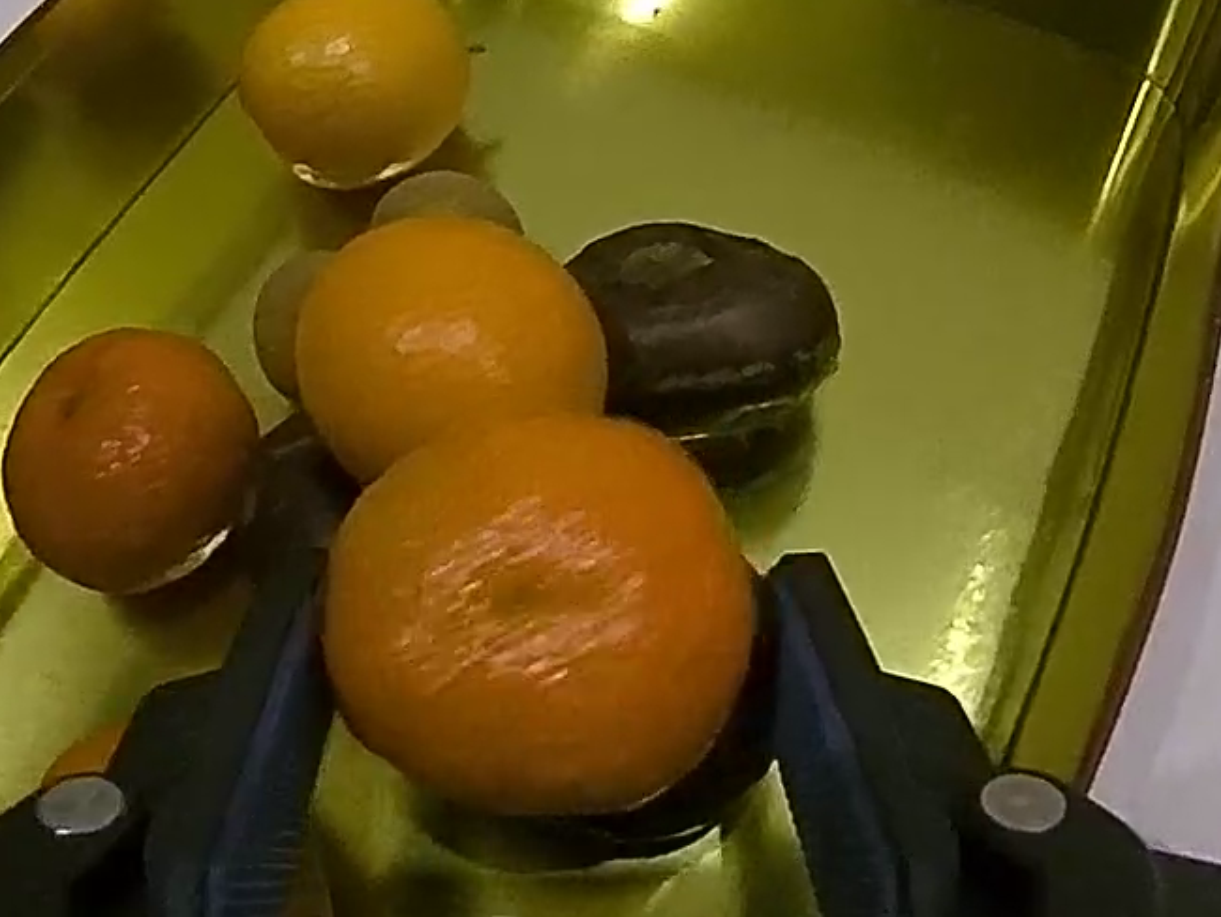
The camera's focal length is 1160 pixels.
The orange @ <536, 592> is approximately 3.9cm in width.
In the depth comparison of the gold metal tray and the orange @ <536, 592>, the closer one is the orange.
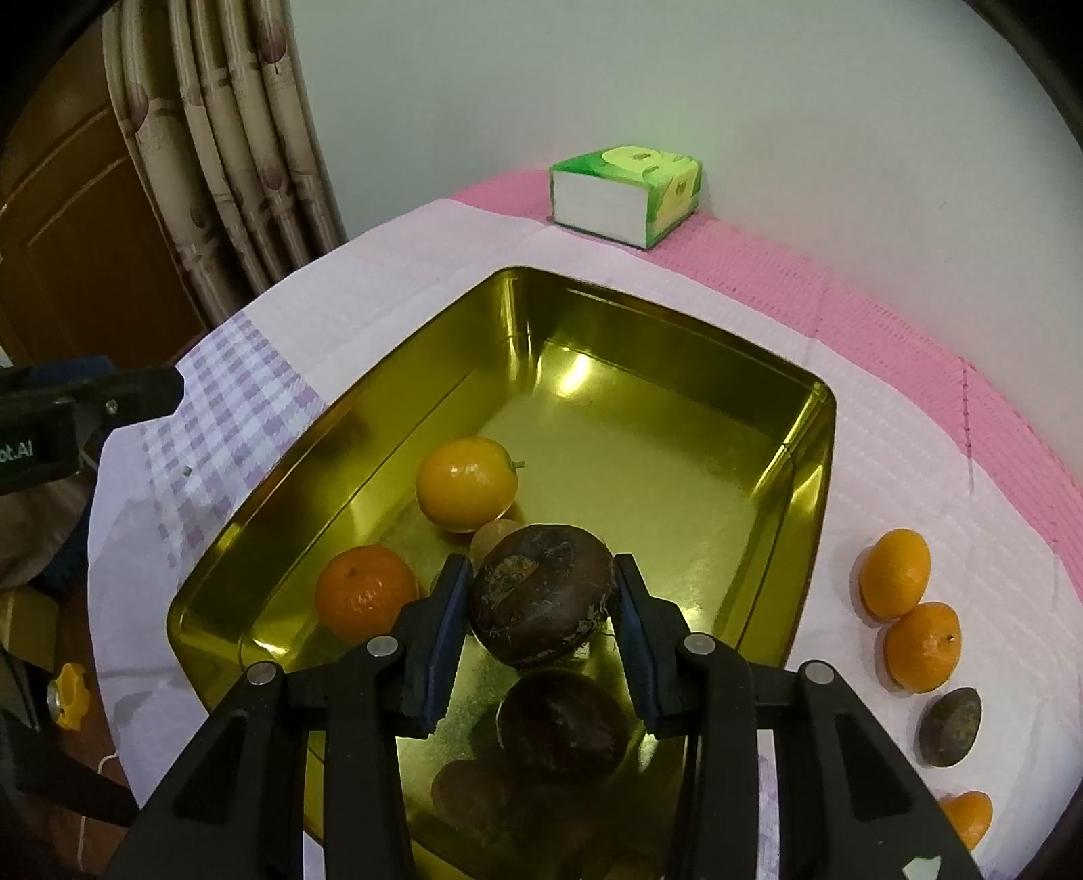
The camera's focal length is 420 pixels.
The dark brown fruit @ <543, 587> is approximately 3.8cm in width.
